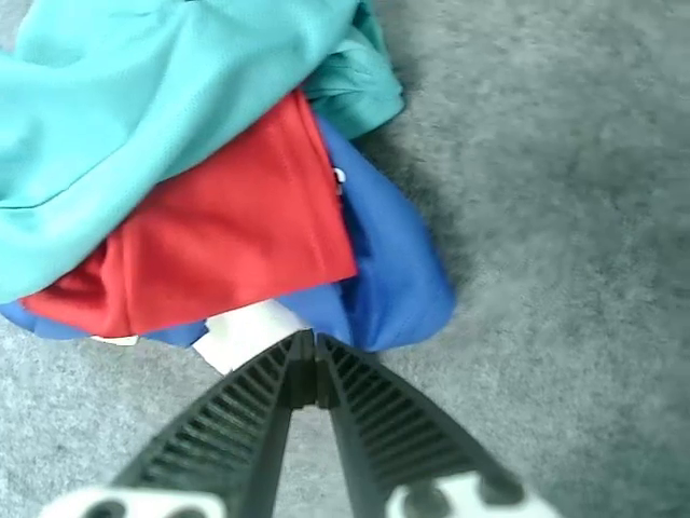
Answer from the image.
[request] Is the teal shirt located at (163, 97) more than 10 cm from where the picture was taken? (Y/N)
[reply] Y
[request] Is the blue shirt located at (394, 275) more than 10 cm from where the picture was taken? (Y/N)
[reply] Y
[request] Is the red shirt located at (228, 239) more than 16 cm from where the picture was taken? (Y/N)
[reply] Y
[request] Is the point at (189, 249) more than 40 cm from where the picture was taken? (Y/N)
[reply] N
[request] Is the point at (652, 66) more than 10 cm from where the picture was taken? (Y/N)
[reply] Y
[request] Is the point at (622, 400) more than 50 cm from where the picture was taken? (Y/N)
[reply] N
